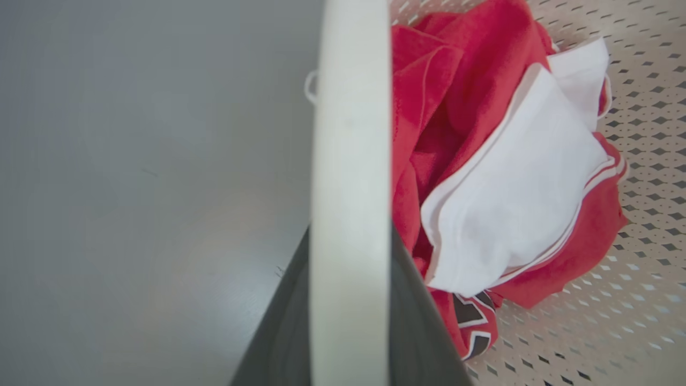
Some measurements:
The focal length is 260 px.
is the surface at [513, 104] behind the surface at [537, 201] depth-wise
(Y/N) -> N.
Range to the surface at [584, 233]? Report lengths in inches. -> 6.3
If I drew a straight line from the surface at [537, 201] to the surface at [471, 72], how long would it be? Report lengths in inches. -> 3.2
